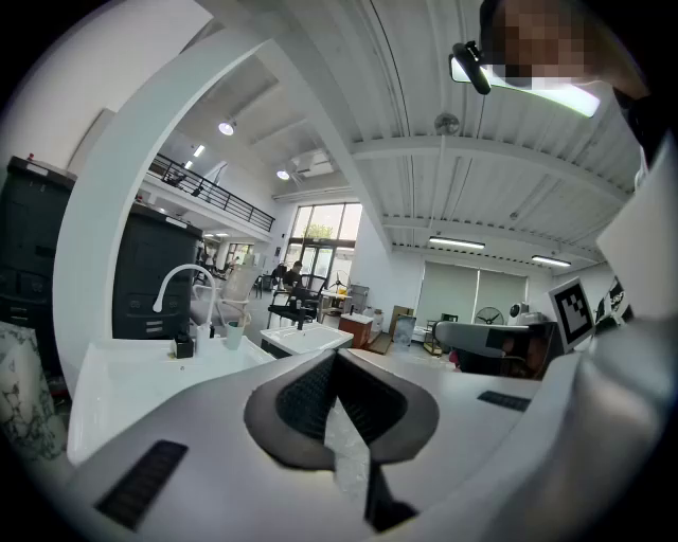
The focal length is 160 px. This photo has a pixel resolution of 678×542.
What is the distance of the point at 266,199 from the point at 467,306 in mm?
8380

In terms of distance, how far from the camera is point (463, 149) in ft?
3.512

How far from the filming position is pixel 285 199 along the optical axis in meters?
6.548

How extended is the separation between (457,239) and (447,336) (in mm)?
3536

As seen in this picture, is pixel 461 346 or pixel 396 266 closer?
pixel 461 346

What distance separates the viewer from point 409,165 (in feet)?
5.631

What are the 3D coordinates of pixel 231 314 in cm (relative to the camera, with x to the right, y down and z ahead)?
(-84.9, 34.9, 114.4)

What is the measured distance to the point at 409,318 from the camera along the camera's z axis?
153.73 inches

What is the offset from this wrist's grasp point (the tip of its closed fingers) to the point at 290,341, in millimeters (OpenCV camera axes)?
(-297, 390, 844)

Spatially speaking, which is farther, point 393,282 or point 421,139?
point 393,282

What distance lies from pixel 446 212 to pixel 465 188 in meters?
0.704

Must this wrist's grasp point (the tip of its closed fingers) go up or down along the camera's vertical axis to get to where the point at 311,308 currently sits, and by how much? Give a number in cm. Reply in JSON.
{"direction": "down", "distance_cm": 43.7}

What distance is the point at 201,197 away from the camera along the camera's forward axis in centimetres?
425.8

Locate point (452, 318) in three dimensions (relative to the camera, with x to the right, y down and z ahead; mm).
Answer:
(3258, 1292, 3810)

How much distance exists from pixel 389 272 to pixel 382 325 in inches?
63.19

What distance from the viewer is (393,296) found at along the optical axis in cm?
456.9

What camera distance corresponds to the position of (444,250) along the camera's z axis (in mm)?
4237

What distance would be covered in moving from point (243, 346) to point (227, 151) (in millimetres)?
6750

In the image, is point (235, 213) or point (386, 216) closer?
point (386, 216)

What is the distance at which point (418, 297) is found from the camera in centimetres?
434.8

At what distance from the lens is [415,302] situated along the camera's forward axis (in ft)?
14.253

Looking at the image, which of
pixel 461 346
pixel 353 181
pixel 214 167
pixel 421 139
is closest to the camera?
pixel 461 346

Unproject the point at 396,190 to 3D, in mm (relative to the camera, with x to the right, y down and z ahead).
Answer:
(968, -1315, 2309)

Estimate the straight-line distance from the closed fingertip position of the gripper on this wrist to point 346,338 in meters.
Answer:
1.270

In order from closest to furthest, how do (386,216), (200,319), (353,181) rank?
(200,319) → (353,181) → (386,216)

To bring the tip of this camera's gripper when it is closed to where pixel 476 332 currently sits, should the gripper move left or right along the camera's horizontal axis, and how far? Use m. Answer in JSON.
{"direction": "right", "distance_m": 0.129}

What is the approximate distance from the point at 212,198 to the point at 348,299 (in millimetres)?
5527
